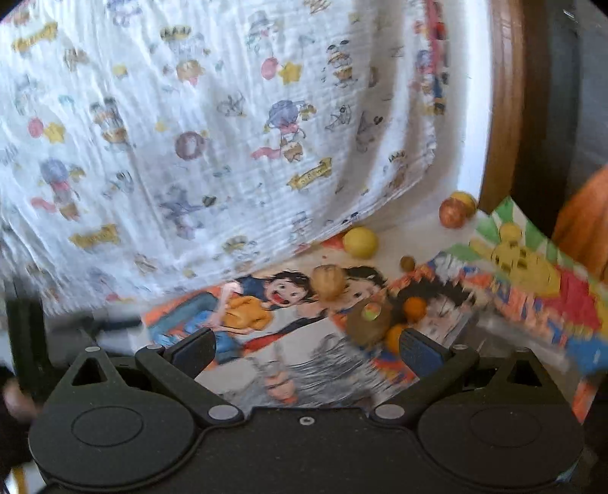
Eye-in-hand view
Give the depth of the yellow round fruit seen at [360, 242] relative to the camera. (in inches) Roughly 18.6 inches.
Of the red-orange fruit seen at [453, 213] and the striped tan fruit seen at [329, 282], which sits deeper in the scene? The red-orange fruit.
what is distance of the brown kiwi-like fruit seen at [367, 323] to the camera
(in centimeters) Roughly 32.5 centimeters.
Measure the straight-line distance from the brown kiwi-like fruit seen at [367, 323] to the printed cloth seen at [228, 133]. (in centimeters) Roughly 27.9 centimeters.
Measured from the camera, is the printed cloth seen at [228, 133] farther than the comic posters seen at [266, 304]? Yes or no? No.
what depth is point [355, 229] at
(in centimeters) Roughly 48.0 centimeters.
